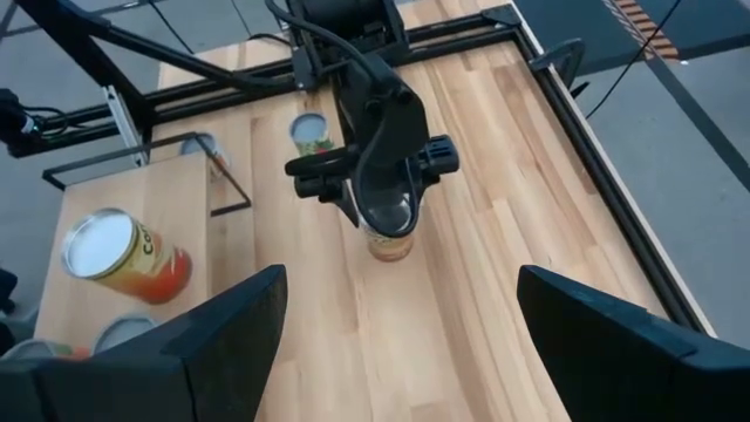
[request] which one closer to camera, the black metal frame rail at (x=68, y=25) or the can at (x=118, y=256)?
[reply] the can
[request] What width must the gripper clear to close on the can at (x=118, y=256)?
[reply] 6.6 centimeters
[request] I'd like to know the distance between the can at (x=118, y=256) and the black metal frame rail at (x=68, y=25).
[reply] 44.5 centimeters
